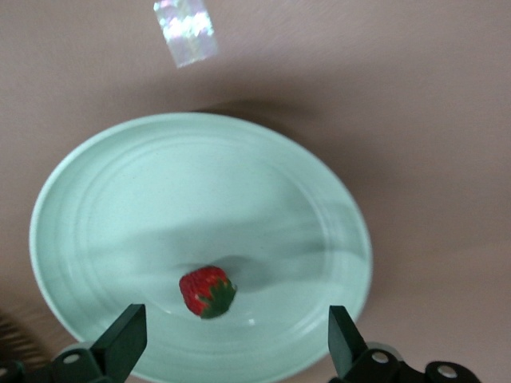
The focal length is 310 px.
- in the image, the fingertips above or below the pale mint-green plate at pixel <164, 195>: below
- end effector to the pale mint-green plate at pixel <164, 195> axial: 0.022 meters
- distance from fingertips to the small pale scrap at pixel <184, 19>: 0.151 meters
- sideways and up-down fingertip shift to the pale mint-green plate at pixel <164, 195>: 0.045 meters left, 0.060 meters up
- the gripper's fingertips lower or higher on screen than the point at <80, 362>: higher
